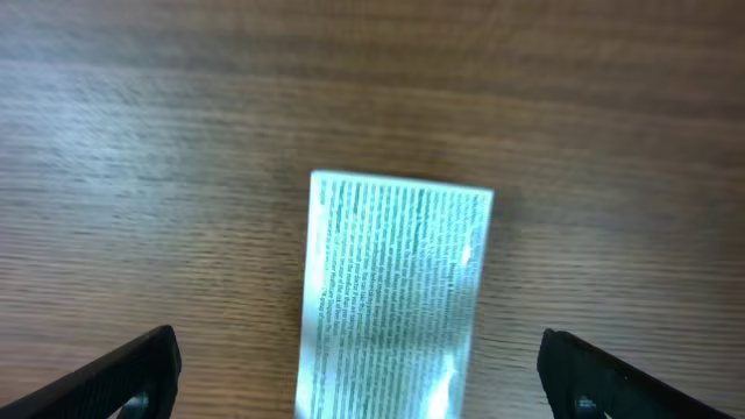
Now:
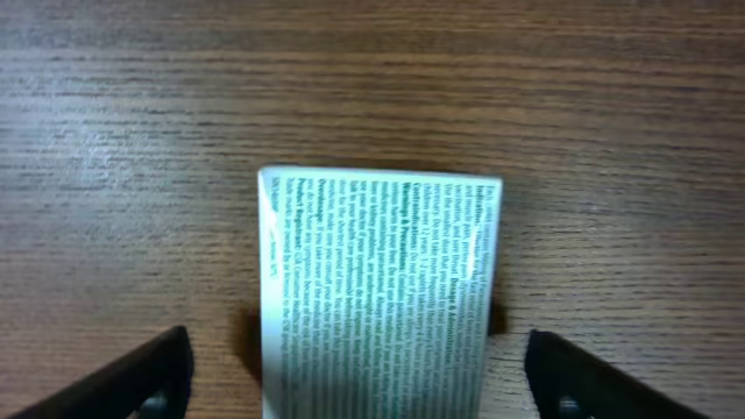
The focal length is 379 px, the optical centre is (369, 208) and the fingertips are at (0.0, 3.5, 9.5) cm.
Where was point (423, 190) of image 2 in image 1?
[433, 195]
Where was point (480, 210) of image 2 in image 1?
[475, 212]
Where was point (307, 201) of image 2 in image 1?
[347, 199]
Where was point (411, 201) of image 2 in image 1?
[424, 203]
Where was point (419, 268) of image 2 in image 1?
[427, 253]
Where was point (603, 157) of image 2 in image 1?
[576, 181]
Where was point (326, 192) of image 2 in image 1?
[361, 192]
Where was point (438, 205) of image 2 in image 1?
[444, 207]
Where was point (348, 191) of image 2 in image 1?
[377, 193]
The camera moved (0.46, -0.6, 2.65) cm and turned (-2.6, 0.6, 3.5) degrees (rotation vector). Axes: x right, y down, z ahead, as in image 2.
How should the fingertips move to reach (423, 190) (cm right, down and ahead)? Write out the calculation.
Match in image 1: (433, 195)
Lens distortion: small
Without the rotation = (433, 195) rotated by (2.6, -0.6, -3.5) degrees = (428, 174)
Shift in y = 174 - 190 = -16 px
Pixels from centre = 174 - 208 = -34 px
Depth = (focal length * move down - pixels from centre * move ahead) / shift = (379 * (-0.6) - (-34) * 2.65) / (-16) = (-227.4 - (-90.1)) / (-16) = -137.3 / (-16) = 8.6 cm
Right of the camera = (x - centre x) * depth / focal length = (423 - 369) * 8.6 / 379 = 1.2 cm
Down from the camera = (y - centre y) * depth / focal length = (190 - 208) * 8.6 / 379 = -0.4 cm
From the fingertips = (right, down, depth) - fingertips = (1.2, -0.4, 8.6) - (0.0, 3.5, 9.5) = (1.2, -3.9, -0.9) cm
Between the fingers? no
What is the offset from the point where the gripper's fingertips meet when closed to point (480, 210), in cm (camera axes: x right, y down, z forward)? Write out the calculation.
Match in image 1: (475, 212)
Lens distortion: small
Without the rotation = (475, 212) rotated by (2.6, -0.6, -3.5) degrees = (470, 188)
Shift in y = 188 - 210 = -22 px
Pixels from centre = 188 - 208 = -20 px
Depth = (focal length * move down - pixels from centre * move ahead) / shift = (379 * (-0.6) - (-20) * 2.65) / (-22) = (-227.4 - (-53)) / (-22) = -174.4 / (-22) = 7.9 cm
Right of the camera = (x - centre x) * depth / focal length = (480 - 369) * 7.9 / 379 = 2.3 cm
Down from the camera = (y - centre y) * depth / focal length = (210 - 208) * 7.9 / 379 = 0.0 cm
From the fingertips = (right, down, depth) - fingertips = (2.3, 0.0, 7.9) - (0.0, 3.5, 9.5) = (2.3, -3.5, -1.6) cm
Between the fingers? no
